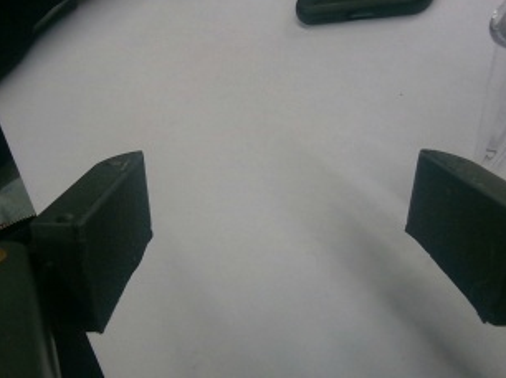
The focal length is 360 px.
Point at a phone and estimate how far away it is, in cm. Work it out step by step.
Position in the image: (333, 2)
Edge pixels: (298, 3), (430, 3)
Size in pixels = 430 - 298 = 132 px
Physical size ~ 7.3 cm
Distance = focal length * physical size / size in pixels = 360 * 7.3 / 132 = 19.9 cm
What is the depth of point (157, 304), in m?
0.166
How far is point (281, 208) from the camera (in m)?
0.165
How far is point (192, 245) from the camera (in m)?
0.174
